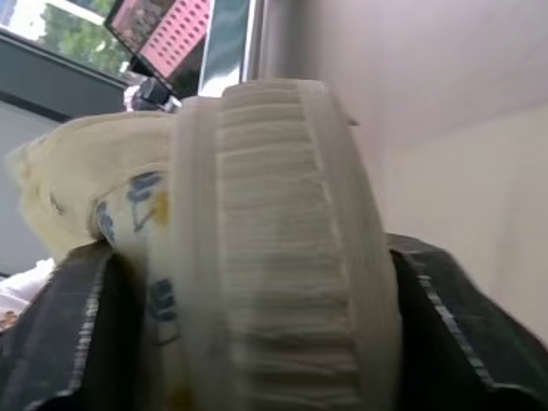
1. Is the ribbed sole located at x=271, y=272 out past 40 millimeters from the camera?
Yep.
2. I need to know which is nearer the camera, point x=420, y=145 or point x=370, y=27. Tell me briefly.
Between point x=420, y=145 and point x=370, y=27, the one more in the foreground is point x=420, y=145.
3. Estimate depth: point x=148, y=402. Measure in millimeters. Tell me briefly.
Relative to the camera, point x=148, y=402 sits at a depth of 72 millimeters.
